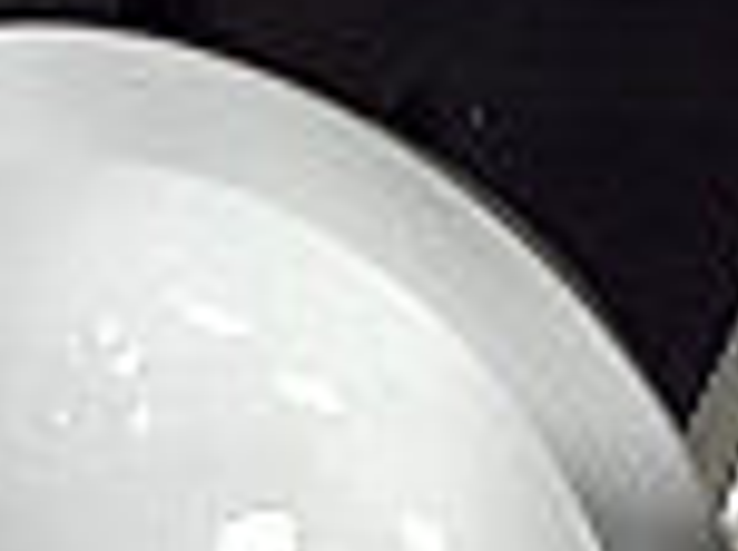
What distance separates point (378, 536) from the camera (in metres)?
0.163

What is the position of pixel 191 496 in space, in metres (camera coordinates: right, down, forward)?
(-0.031, 0.040, 0.169)

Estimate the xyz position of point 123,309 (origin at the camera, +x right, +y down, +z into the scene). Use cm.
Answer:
(-4.3, 0.6, 16.6)

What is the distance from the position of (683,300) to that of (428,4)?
20.0 cm

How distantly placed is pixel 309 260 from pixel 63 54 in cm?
4.9

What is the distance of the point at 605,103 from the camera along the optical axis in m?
0.385

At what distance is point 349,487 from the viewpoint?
0.536 feet

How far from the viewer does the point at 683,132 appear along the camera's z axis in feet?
1.217

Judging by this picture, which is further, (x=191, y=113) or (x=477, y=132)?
(x=477, y=132)

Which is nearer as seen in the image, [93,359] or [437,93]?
[93,359]

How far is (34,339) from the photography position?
0.170 m

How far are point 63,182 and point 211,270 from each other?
28 millimetres

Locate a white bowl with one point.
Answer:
[123,428]

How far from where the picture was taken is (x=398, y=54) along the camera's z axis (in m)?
0.464

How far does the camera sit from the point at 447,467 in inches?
6.10

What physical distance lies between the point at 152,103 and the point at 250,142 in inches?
0.65

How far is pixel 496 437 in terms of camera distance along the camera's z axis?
5.83 inches
